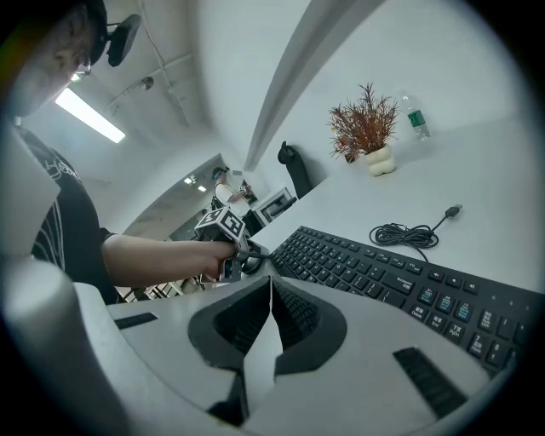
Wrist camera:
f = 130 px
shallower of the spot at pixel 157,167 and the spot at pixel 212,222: The spot at pixel 212,222
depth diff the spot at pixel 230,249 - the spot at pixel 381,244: 101 millimeters
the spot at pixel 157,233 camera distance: 3266 millimeters
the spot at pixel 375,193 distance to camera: 280 millimeters
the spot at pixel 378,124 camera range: 254 millimeters
